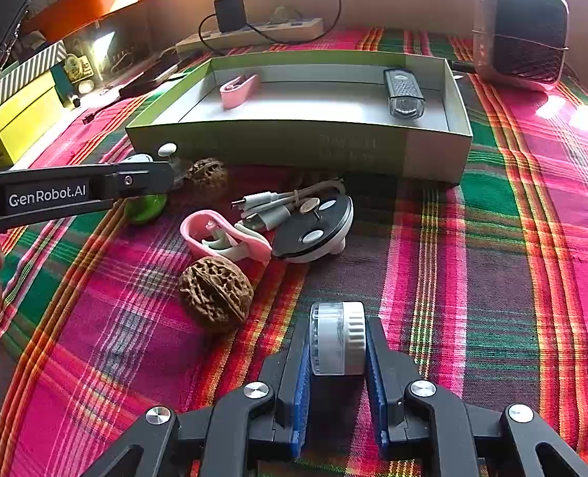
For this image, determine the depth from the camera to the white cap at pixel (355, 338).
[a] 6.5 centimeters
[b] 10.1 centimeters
[b] 10.1 centimeters
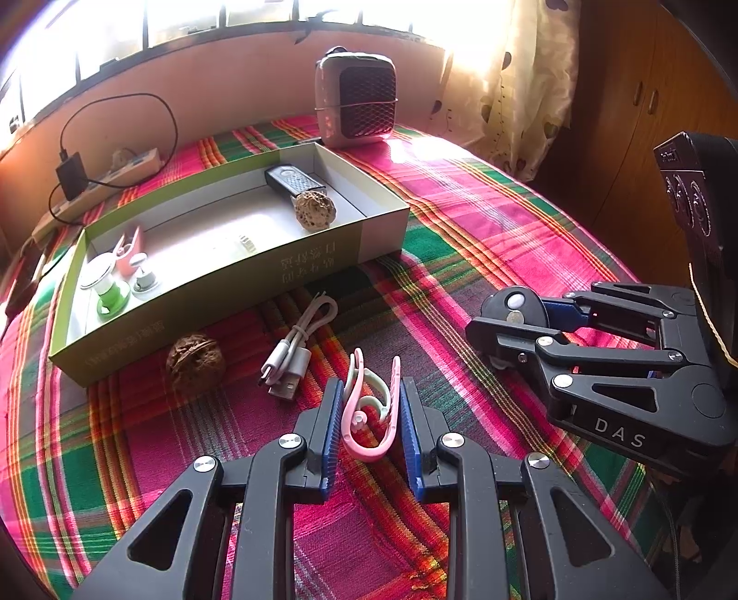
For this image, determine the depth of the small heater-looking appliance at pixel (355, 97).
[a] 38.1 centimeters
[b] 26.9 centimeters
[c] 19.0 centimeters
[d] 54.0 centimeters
[b] 26.9 centimeters
